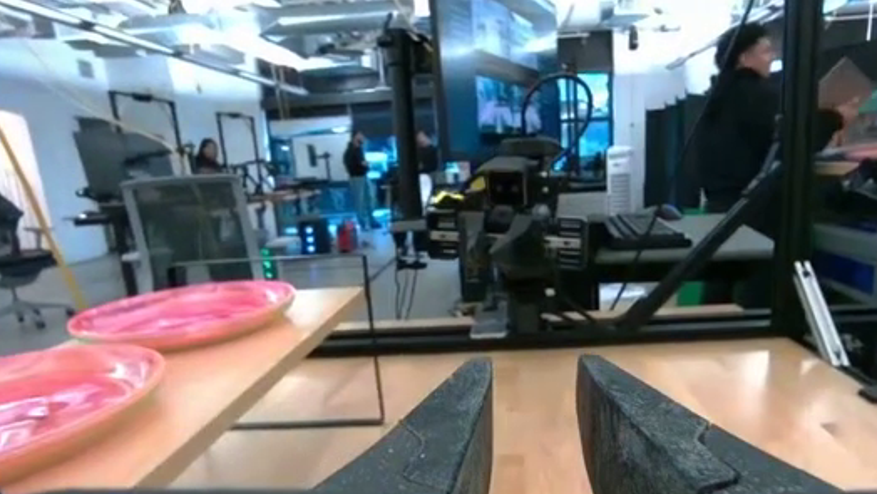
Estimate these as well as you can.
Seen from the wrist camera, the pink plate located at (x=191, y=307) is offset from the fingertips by 0.27 metres to the left.
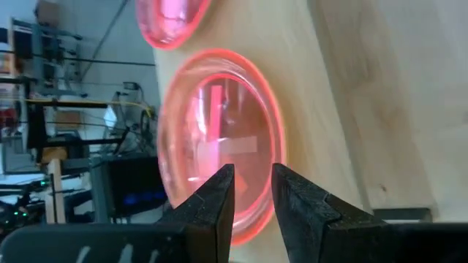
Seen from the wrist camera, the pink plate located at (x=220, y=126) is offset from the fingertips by 0.02 metres to the left.
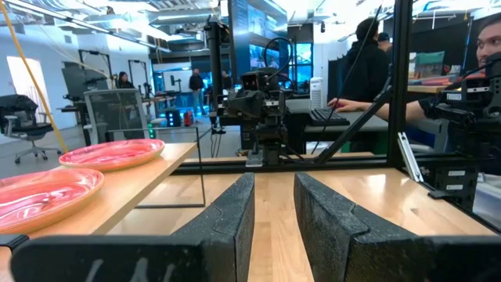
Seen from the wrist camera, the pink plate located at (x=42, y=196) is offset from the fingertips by 0.26 metres to the left.
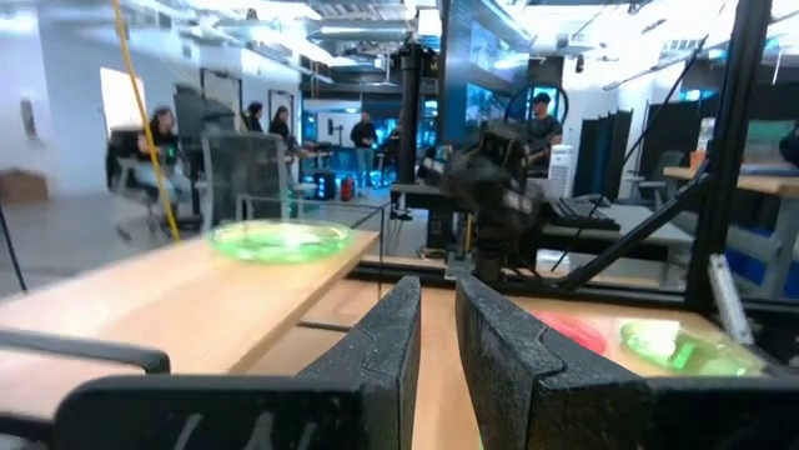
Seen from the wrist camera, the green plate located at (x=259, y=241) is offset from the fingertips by 0.17 metres to the left.
